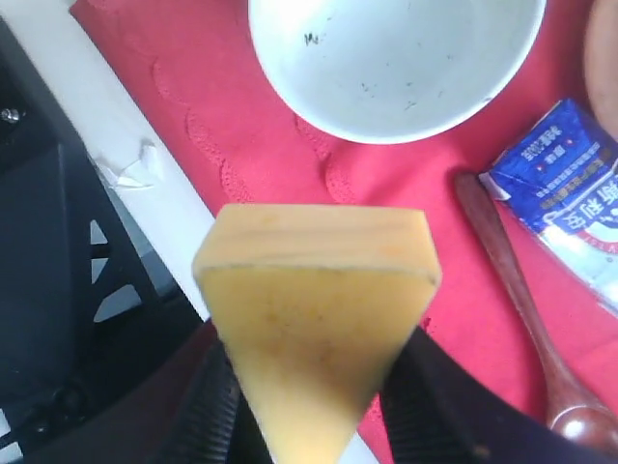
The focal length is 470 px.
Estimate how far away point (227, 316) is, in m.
0.092
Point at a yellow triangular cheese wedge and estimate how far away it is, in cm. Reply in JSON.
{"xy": [319, 290], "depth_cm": 8.6}
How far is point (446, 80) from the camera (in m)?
0.244
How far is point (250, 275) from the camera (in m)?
0.085
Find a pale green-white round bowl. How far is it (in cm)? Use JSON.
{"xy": [397, 59], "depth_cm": 25.5}
